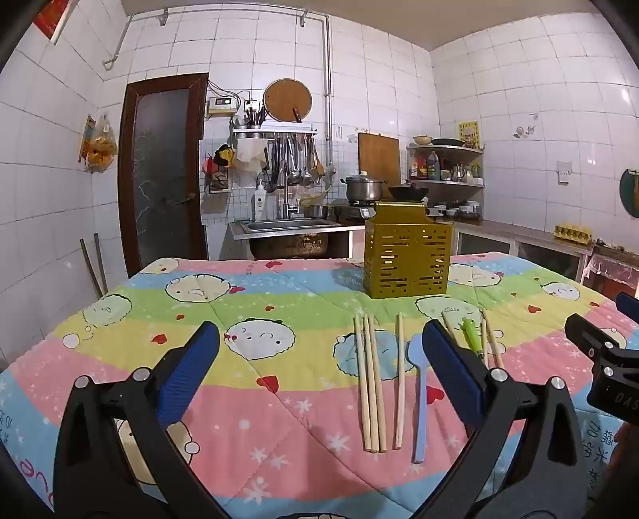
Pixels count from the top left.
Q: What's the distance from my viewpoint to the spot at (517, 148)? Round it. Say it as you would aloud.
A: Five feet.
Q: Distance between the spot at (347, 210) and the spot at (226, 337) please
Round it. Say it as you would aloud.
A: Four feet.
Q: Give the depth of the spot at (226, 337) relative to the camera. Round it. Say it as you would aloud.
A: One foot.
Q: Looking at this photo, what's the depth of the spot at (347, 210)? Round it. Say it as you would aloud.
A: Five feet.
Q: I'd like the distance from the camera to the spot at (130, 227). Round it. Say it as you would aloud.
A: Four feet.
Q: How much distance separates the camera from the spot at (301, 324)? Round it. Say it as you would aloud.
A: One foot.
